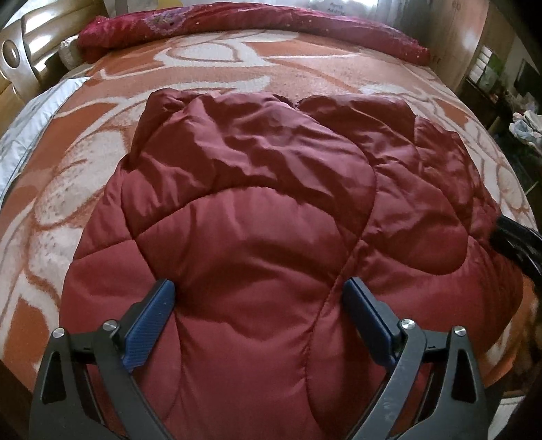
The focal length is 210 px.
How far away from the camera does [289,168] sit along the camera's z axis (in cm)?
12.6

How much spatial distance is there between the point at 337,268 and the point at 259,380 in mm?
72

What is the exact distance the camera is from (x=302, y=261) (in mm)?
108

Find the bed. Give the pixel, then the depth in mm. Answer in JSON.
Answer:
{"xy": [234, 70], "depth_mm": 381}

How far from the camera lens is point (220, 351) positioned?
0.089 meters

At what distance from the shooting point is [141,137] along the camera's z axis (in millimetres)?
150

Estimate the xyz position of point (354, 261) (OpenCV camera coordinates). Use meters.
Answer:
(0.047, 0.023, 0.112)

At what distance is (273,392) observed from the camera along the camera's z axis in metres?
0.079

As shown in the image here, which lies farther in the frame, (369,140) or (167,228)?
(369,140)

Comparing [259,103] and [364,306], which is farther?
[259,103]

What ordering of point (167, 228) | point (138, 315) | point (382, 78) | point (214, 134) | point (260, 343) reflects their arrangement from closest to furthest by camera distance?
point (138, 315) → point (260, 343) → point (167, 228) → point (214, 134) → point (382, 78)

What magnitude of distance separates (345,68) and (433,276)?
0.578 metres

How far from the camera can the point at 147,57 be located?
0.447 metres

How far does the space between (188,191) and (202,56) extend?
53.8cm

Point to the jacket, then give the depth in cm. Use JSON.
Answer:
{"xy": [255, 215], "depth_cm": 11.3}

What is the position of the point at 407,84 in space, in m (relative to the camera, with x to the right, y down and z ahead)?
(0.454, -0.439, 0.483)

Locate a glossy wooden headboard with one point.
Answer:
(30,49)

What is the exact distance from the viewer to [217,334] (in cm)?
9.5

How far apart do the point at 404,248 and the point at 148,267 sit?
153mm

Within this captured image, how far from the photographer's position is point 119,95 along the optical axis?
33.3cm
